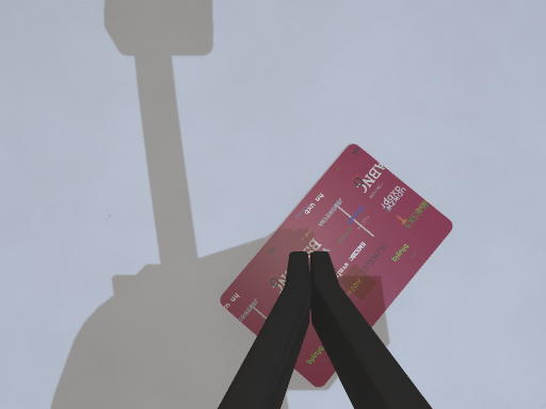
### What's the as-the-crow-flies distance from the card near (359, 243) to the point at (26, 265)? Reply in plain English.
Somewhere around 5.4 inches.

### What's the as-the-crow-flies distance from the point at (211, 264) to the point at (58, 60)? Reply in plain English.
Somewhere around 4.3 inches.

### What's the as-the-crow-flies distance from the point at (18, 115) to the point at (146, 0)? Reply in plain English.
Somewhere around 2.9 inches.

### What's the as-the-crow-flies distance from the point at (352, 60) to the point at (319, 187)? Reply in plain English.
Somewhere around 2.2 inches.

